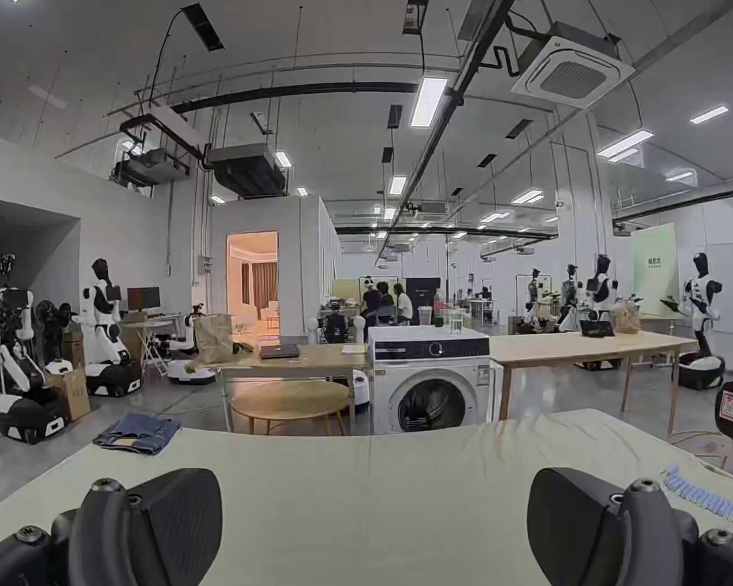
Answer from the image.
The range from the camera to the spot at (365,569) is 16.9in.
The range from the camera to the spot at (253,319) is 272.3in.
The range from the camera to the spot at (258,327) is 272.9in.
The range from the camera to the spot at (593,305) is 146.4in.
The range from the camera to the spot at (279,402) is 70.7in.
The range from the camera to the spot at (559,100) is 111.4in.
